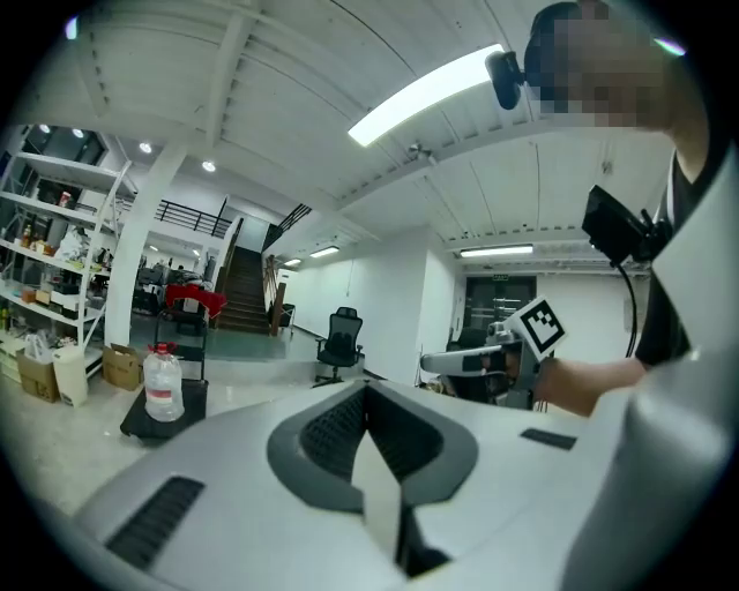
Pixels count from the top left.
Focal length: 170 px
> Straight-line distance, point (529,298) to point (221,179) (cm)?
1094.5 centimeters
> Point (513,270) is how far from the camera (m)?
3.445 meters
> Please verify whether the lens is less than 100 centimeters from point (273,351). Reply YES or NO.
NO
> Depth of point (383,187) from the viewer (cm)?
190.7 centimeters
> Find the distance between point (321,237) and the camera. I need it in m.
4.122 meters
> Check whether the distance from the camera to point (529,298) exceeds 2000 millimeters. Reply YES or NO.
YES
